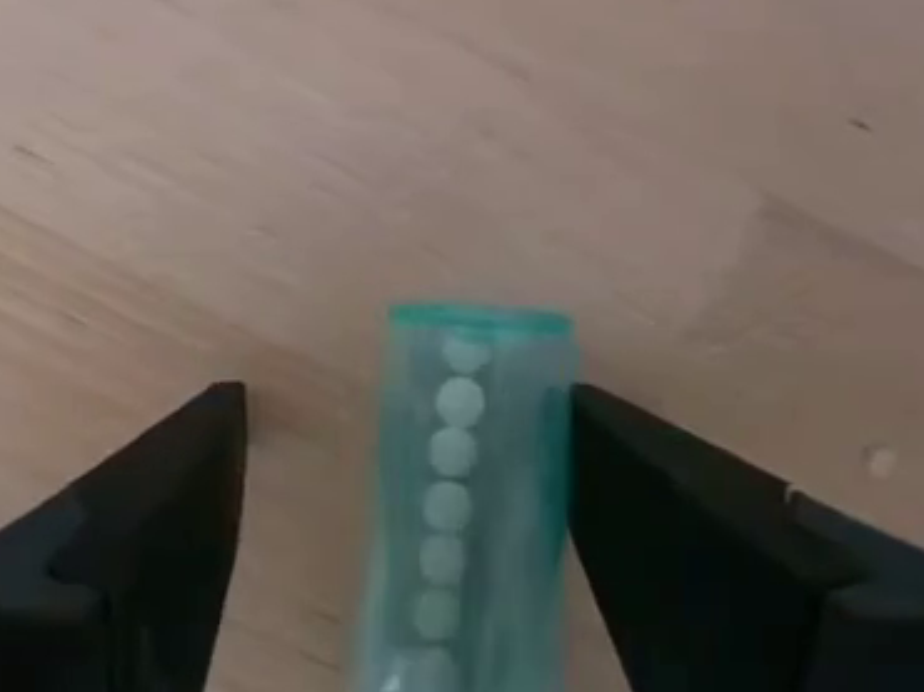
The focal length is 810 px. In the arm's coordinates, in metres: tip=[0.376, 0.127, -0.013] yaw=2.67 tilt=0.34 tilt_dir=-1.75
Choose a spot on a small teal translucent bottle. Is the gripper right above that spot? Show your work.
Small teal translucent bottle: pixel (470, 500)
Where the gripper would land: (423, 414)
Error right in the picture ≈ 0.006 m
Error up in the picture ≈ -0.008 m
Picture right, in the arm's axes = (cos(yaw), sin(yaw)) = (cos(2.67), sin(2.67)) = (-0.891, 0.454)
Picture up, in the arm's axes = (-sin(yaw), cos(yaw)) = (-0.454, -0.891)
Move = error right × picture right + error up × picture up = 0.006 × (-0.891, 0.454) + (-0.008) × (-0.454, -0.891) = (-0.002, 0.010) m
New position = tip + move = (0.376, 0.127) + (-0.002, 0.010) = (0.374, 0.137) m
Length of the move = √((-0.002)² + 0.010²) = 0.010 m
Lined up (within 0.02 m)? 0.010 < 0.02, so yes
